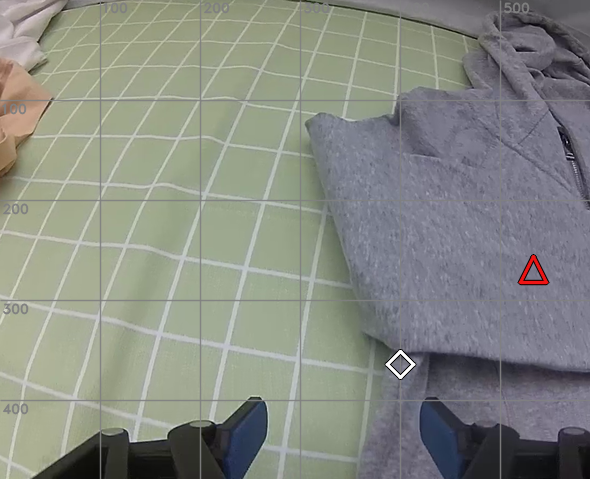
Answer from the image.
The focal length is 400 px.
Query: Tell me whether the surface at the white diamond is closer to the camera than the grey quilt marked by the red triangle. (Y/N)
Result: Y.
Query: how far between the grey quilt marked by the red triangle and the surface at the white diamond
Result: Approx. 119 mm.
